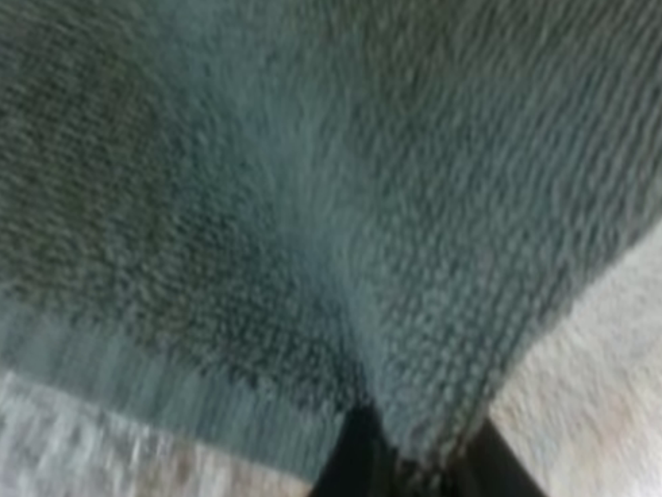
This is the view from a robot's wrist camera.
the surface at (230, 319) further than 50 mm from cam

Yes.

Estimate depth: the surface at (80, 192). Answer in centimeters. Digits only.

12.2

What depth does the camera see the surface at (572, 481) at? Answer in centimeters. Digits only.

12.8

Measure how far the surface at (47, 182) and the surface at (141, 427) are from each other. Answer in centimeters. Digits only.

3.8

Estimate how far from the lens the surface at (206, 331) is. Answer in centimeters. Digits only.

12.0

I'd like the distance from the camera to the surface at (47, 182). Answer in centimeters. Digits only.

12.2

